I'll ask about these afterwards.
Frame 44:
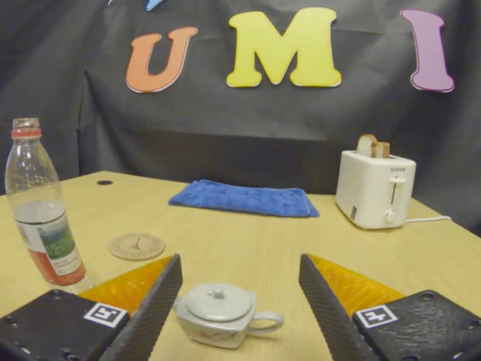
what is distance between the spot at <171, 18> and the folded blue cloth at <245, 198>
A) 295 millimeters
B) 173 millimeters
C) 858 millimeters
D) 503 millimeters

C

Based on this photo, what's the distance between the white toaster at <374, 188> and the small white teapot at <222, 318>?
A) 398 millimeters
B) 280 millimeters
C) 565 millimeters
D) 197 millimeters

A

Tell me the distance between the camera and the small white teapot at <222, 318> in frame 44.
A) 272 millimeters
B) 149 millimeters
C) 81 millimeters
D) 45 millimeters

B

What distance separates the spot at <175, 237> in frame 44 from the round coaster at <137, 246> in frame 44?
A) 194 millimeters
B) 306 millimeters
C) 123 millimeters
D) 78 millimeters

D

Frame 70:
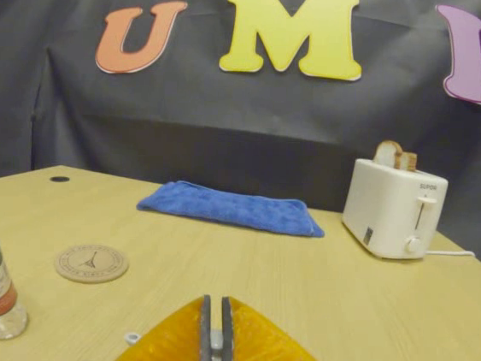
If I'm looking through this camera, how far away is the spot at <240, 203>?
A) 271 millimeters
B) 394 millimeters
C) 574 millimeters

C

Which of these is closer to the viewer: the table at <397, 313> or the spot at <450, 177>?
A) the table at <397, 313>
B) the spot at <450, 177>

A

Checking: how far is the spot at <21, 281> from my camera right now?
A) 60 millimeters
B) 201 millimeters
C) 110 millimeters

B

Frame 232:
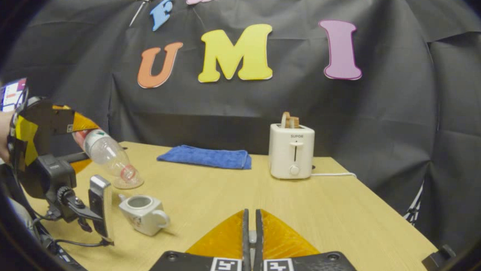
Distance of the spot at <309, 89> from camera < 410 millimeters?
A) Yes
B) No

B

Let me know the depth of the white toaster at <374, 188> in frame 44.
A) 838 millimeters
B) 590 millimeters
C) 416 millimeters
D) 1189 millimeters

C

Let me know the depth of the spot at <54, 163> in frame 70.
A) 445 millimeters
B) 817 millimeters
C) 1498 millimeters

B

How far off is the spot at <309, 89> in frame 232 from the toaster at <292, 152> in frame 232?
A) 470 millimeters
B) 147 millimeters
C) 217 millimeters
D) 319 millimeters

D

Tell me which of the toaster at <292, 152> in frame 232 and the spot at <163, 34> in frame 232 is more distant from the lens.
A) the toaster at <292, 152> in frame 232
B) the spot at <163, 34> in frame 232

B

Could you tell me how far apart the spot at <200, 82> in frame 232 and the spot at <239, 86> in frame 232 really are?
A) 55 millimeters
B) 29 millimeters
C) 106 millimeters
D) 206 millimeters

D

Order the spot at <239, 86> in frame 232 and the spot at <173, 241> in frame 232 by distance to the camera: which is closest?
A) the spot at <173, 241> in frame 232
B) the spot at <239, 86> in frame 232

A

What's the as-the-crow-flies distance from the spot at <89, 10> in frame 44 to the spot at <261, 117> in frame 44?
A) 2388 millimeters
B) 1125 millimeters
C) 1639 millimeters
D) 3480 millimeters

B

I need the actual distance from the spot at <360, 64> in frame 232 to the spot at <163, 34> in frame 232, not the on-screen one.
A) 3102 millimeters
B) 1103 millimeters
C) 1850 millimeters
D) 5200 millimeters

B

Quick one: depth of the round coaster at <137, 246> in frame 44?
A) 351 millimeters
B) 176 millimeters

A

